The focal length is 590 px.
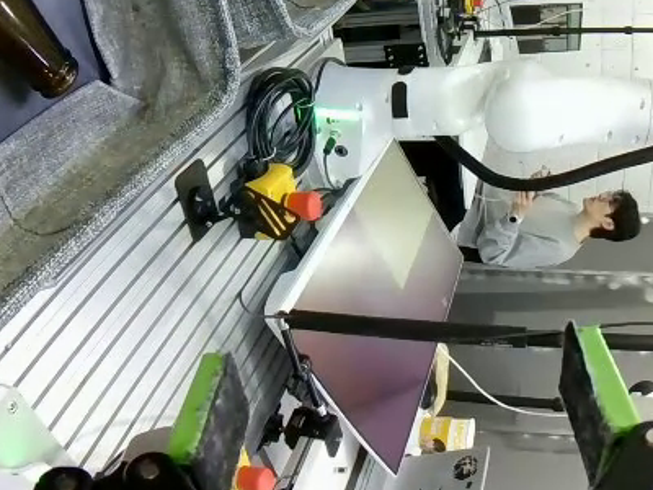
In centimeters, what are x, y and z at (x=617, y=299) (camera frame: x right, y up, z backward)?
(172.8, -35.3, -323.5)

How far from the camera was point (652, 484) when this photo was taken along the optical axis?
0.086 metres

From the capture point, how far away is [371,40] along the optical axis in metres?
2.117

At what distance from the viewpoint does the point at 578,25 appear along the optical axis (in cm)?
244.7

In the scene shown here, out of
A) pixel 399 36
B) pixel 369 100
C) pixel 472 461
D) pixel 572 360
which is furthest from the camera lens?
pixel 399 36

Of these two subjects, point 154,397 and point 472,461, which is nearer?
point 154,397

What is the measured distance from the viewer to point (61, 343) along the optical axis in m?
0.502

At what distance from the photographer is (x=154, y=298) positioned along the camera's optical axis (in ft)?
2.058

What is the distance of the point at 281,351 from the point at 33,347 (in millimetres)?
482

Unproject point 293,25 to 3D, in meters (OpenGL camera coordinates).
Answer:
(-0.023, 0.139, -0.360)

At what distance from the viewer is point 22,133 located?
0.941ft

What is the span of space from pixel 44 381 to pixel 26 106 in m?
0.287

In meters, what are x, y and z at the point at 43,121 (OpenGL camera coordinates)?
(-0.159, 0.065, -0.300)

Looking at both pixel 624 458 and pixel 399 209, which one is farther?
pixel 399 209

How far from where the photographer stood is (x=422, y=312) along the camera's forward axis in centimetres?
114.2

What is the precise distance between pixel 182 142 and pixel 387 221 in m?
0.838

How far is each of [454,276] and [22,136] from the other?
113.9 centimetres

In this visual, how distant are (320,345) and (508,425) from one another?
230.3cm

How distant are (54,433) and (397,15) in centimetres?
192.3

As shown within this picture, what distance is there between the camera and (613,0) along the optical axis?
2.757 metres

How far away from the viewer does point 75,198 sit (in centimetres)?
29.4

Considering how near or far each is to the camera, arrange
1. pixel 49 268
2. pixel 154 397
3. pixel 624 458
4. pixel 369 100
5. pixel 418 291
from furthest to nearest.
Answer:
1. pixel 418 291
2. pixel 369 100
3. pixel 154 397
4. pixel 49 268
5. pixel 624 458

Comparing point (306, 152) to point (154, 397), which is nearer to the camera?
point (154, 397)
